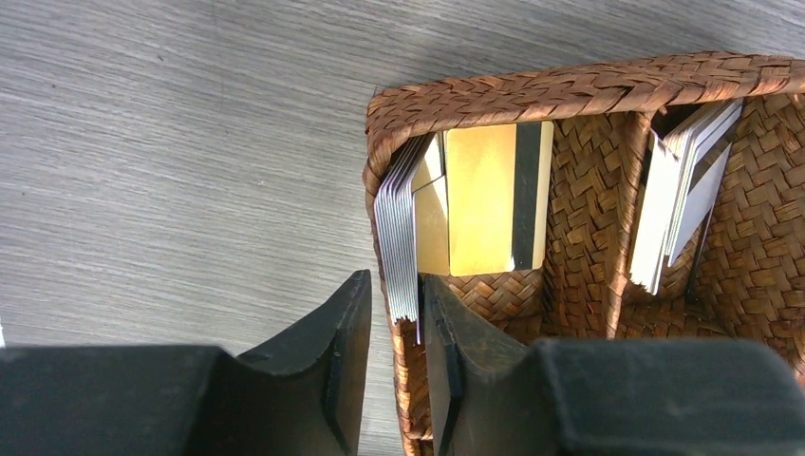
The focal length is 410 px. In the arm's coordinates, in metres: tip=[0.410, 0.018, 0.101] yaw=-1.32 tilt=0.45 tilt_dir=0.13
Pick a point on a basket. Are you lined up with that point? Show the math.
Basket: at (577, 299)
Going straight down, the gripper lands at: (393, 279)
Gap right in the picture ≈ 0.093 m
Gap up in the picture ≈ -0.037 m
Picture right, in the arm's axes = (cos(yaw), sin(yaw)) = (cos(-1.32), sin(-1.32)) = (0.248, -0.969)
Picture up, in the arm's axes = (-sin(yaw), cos(yaw)) = (0.969, 0.248)
Move = gap right * picture right + gap up * picture up = 0.093 * (0.248, -0.969) + (-0.037) * (0.969, 0.248) = (-0.013, -0.099) m
Goal = tip + move = (0.410, 0.018) + (-0.013, -0.099) = (0.397, -0.081) m
Length of the move = sqrt((-0.013)^2 + (-0.099)^2) = 0.100 m
Lined up (within 0.02 m)? 0.100 >= 0.02, so no
